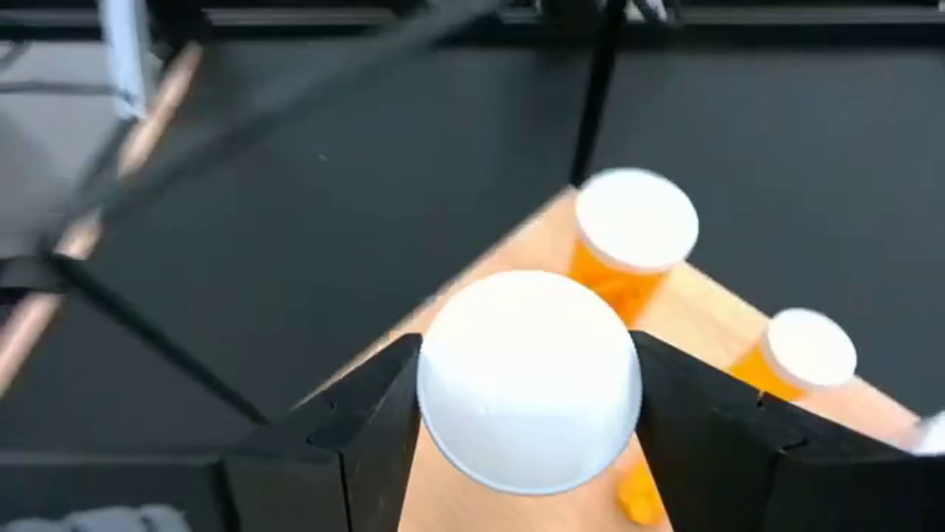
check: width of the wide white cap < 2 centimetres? nope
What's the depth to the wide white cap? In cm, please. 9.1 centimetres
